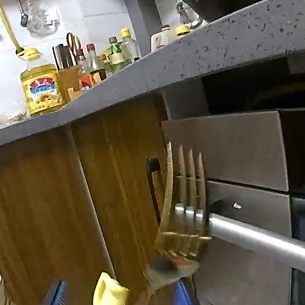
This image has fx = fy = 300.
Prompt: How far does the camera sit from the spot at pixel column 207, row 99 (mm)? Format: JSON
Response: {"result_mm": 457}

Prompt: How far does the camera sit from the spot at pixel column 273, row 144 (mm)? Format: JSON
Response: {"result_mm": 257}

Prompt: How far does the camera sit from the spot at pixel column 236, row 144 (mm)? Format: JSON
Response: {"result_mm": 301}

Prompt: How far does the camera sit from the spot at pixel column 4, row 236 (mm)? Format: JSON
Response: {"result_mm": 729}

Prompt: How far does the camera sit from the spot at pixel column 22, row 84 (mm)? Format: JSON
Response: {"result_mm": 1132}

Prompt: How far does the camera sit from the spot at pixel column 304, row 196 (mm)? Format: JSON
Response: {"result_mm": 241}

